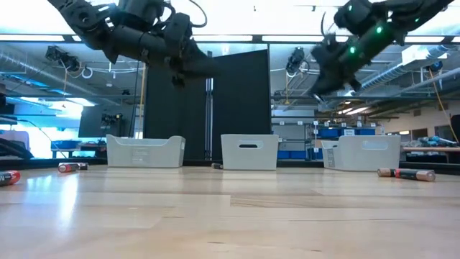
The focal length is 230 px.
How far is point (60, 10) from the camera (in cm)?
40.4
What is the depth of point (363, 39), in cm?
49.7
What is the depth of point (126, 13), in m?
0.43
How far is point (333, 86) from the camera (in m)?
0.57
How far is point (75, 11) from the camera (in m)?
0.41
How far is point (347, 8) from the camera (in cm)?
51.8
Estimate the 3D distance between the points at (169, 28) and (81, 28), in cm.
16.8
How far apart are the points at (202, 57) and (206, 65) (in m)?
0.02
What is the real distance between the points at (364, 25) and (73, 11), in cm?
57.0
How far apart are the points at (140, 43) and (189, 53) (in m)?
0.09
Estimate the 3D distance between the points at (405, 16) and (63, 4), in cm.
63.4
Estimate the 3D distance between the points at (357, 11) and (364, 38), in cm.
6.5
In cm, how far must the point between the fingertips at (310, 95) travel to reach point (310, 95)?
1.3
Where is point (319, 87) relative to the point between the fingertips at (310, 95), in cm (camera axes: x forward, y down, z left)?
-3.6, -1.4, -0.8
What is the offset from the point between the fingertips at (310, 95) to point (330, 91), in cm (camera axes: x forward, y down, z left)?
-2.3, -0.5, -4.1
